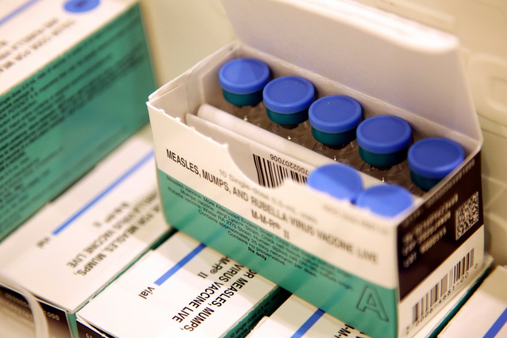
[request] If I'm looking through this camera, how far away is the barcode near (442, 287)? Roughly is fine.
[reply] approx. 28 centimeters
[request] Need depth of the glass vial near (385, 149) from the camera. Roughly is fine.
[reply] approx. 27 centimeters
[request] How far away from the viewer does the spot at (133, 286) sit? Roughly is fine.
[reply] approx. 31 centimeters
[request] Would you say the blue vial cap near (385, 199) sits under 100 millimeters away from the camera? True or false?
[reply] false
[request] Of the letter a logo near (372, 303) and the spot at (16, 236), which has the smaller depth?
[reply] the letter a logo near (372, 303)
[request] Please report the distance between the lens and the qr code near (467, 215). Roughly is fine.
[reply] approx. 28 centimeters
